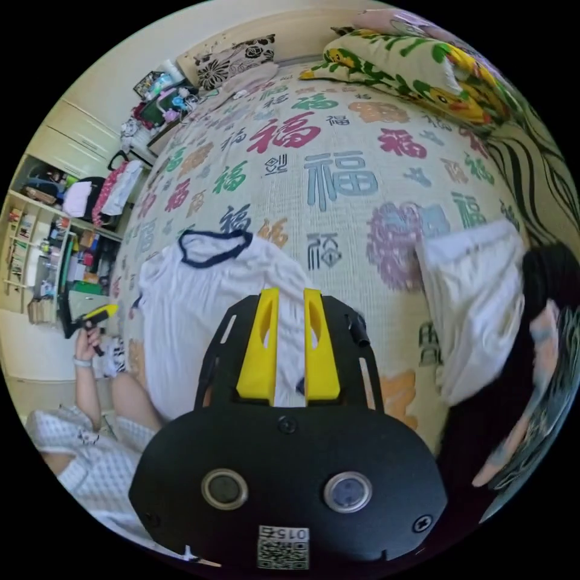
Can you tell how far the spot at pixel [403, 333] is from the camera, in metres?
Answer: 0.219
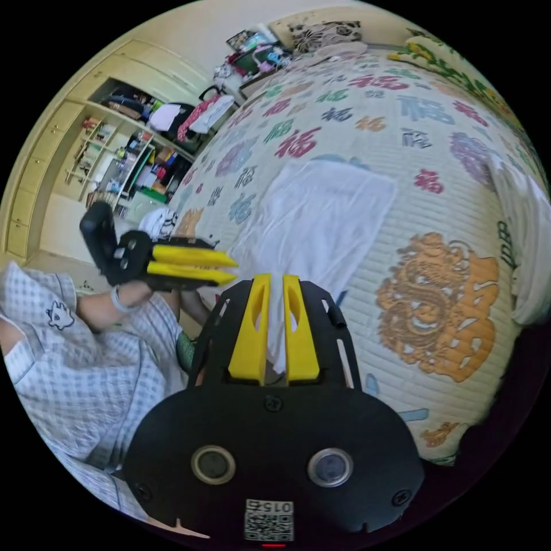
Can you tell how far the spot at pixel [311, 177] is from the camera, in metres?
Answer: 0.261
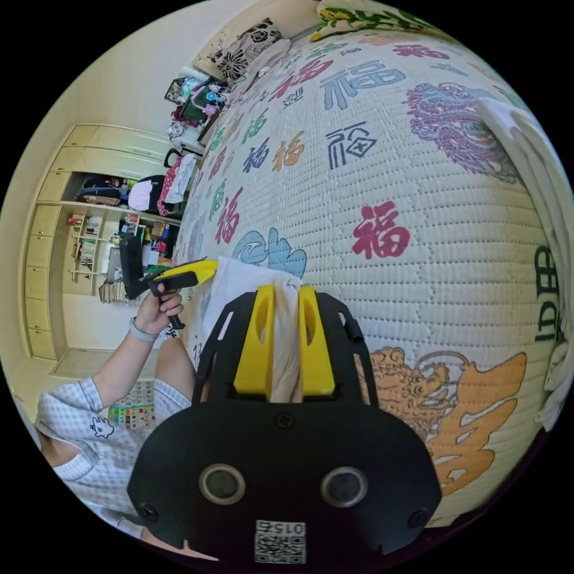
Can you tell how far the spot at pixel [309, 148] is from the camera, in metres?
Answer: 0.173
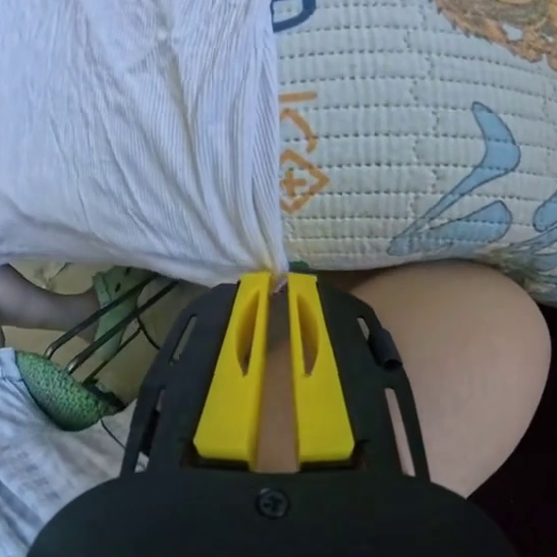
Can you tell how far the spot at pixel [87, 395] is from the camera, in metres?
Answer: 0.257
